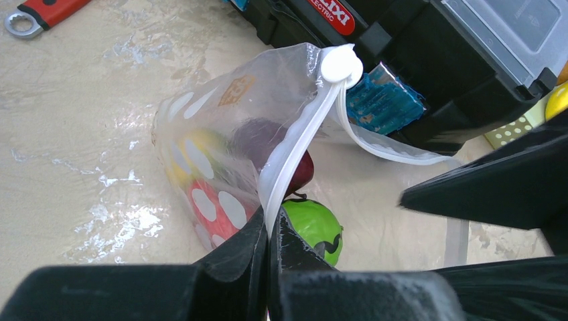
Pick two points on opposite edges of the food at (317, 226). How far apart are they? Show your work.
Real size ≈ 6.3 cm
Opposite edges: (292, 199), (340, 250)
Apparent size = √((340 − 292)² + (250 − 199)²) = 70 px
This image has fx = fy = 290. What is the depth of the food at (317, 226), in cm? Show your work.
Depth = focal length × real size / apparent size = 290 × 6.3 / 70 = 26.1 cm
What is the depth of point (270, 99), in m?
0.148
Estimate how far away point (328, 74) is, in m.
0.121
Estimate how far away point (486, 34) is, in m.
0.237
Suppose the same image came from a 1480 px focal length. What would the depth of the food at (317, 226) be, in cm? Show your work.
Depth = focal length × real size / apparent size = 1480 × 6.3 / 70 = 133.2 cm
